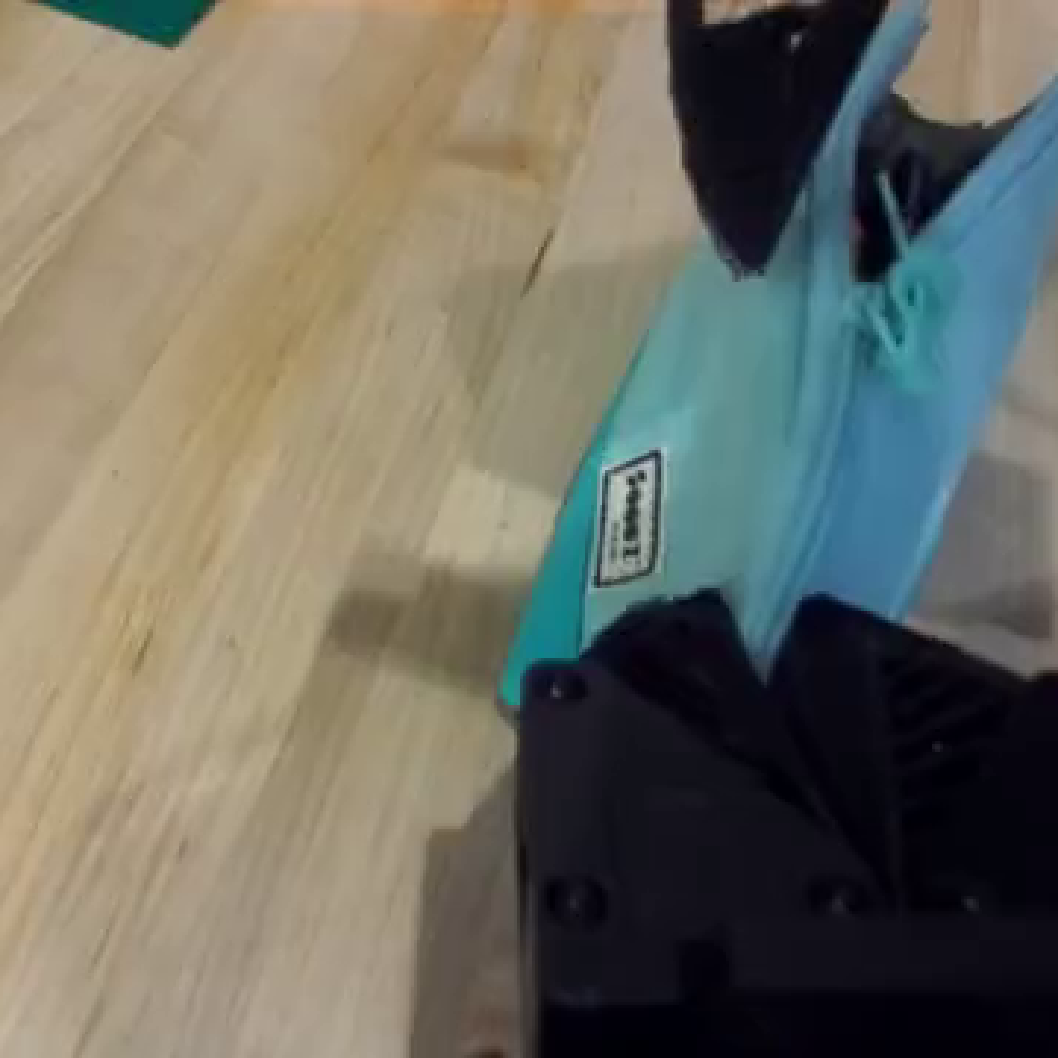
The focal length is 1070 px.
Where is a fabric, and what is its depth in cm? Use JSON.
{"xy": [806, 398], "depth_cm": 21.2}
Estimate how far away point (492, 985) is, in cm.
22.9
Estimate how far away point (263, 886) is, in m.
0.23
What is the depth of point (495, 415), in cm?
30.8
